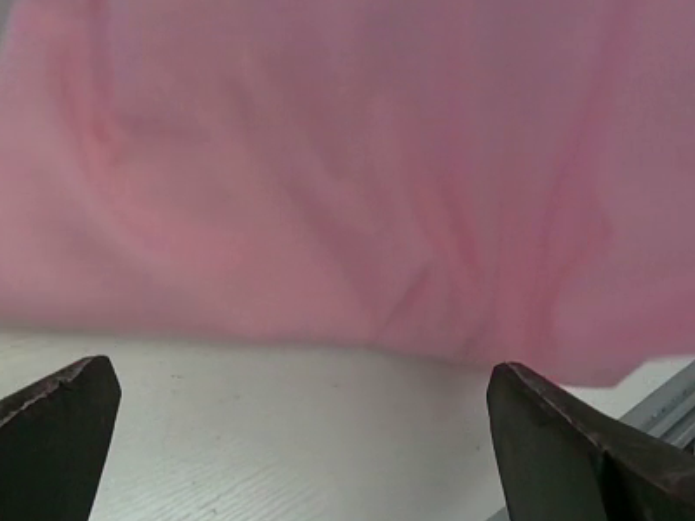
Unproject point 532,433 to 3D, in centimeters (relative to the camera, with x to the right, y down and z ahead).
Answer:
(3.2, 3.0, 11.8)

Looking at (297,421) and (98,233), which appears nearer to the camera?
(98,233)

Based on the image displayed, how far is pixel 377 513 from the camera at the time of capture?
374mm

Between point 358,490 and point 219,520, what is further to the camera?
point 358,490

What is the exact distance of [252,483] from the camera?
33.8 cm

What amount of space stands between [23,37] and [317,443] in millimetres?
246

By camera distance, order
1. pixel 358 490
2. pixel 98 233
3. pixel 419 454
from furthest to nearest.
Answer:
pixel 419 454, pixel 358 490, pixel 98 233

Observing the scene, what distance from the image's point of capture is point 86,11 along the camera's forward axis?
0.31 m

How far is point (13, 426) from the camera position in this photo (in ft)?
0.33

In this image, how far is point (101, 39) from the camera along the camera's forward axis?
1.041 ft

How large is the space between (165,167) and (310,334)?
0.386 feet

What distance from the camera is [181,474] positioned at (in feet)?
1.05

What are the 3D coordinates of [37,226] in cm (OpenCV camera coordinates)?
(-14.1, -1.5, 30.5)

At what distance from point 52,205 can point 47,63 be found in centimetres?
6.6

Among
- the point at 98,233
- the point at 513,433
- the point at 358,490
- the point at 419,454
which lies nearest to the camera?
the point at 513,433

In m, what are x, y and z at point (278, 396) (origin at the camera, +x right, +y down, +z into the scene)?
(-0.037, 0.073, 0.360)

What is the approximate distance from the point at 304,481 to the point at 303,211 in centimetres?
14.3

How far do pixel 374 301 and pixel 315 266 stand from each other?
1.56 inches

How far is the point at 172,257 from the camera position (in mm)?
332

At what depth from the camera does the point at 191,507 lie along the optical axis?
31.7 centimetres

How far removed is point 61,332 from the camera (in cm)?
30.7

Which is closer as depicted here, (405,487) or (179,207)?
(179,207)

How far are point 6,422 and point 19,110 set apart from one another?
24.5 cm
